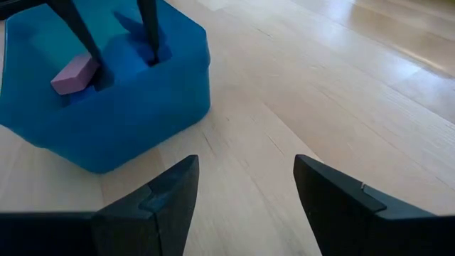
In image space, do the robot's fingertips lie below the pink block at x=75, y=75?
Yes.
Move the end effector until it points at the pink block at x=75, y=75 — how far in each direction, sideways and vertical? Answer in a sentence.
The end effector points straight at the pink block at x=75, y=75 after shifting 14.8 centimeters left and 2.9 centimeters up.
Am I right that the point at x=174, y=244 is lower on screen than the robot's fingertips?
Yes.
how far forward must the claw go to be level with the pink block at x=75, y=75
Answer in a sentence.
The remaining forward travel before the fingers are even with the pink block at x=75, y=75 is 11.0 centimeters.
